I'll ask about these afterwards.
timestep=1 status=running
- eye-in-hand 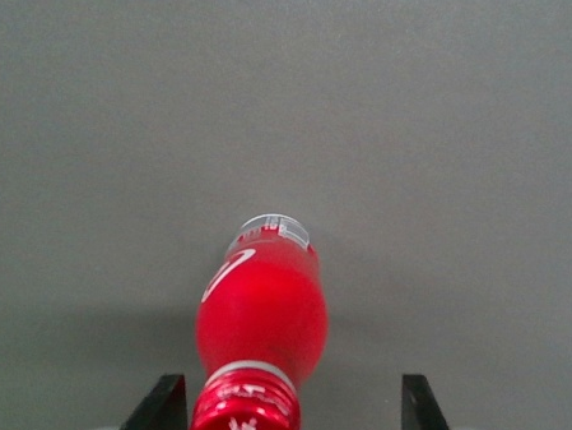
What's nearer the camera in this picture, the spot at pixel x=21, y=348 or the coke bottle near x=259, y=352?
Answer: The coke bottle near x=259, y=352
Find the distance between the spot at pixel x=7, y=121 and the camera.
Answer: About 283 mm
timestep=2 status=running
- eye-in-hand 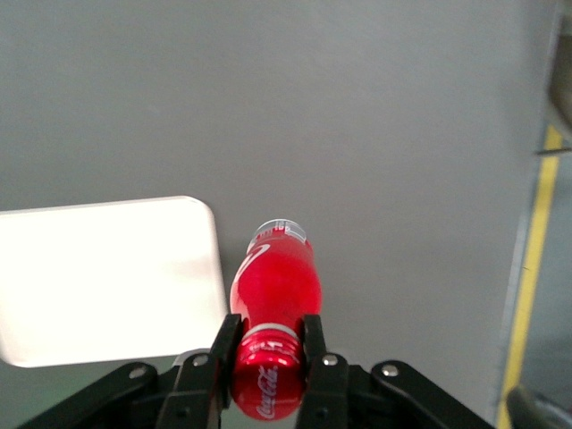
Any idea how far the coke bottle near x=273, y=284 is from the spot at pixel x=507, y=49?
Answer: About 537 mm
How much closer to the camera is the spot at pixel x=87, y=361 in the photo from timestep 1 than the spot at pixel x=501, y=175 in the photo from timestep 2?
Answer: 230 mm
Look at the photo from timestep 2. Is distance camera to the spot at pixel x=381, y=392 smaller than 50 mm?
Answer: No
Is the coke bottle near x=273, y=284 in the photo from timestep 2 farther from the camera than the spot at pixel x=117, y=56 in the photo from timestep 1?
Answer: No
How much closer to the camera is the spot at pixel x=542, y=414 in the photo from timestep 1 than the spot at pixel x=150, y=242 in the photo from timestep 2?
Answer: 228 mm
